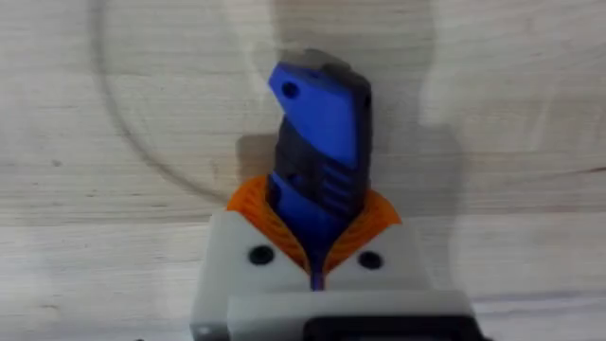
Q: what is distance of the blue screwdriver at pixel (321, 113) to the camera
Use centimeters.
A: 16.3 cm
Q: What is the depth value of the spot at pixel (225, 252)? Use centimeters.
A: 15.3 cm
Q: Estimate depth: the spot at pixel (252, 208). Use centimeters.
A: 17.6 cm
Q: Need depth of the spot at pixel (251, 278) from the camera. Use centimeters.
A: 13.9 cm
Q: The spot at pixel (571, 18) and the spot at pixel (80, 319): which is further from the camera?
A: the spot at pixel (80, 319)
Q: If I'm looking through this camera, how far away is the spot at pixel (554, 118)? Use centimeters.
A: 18.8 cm
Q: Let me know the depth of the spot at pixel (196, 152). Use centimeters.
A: 18.6 cm
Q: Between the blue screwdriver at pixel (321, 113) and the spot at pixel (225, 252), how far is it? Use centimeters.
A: 7.7 cm
